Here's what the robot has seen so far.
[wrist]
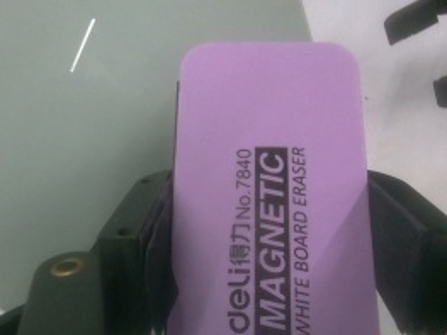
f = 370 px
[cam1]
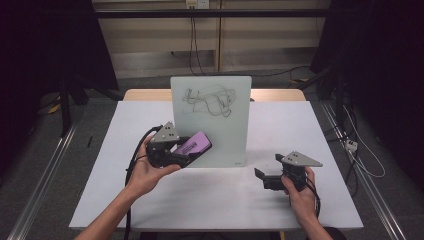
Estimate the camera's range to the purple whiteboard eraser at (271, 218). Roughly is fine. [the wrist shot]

8 centimetres

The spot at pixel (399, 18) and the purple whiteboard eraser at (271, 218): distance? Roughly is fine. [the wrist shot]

27 centimetres

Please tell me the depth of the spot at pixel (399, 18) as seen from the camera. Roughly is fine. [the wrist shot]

29 centimetres

